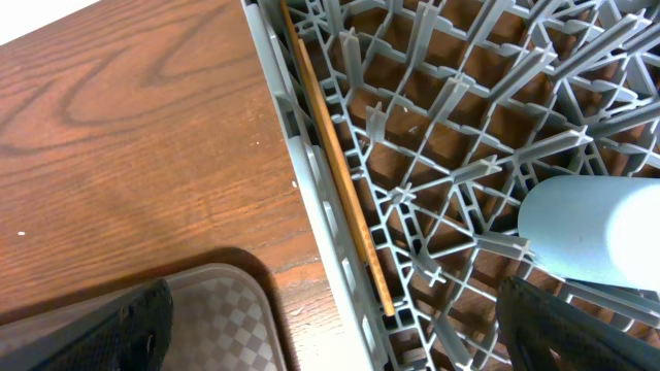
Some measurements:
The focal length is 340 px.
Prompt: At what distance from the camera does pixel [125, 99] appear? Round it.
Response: 34 centimetres.

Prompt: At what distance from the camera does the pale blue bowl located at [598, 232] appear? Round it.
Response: 18 centimetres.

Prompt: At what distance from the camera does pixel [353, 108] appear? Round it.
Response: 30 centimetres.

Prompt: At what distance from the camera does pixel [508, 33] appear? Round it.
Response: 29 centimetres.

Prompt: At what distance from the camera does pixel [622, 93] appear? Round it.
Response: 25 centimetres.

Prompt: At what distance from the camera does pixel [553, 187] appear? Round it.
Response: 23 centimetres.

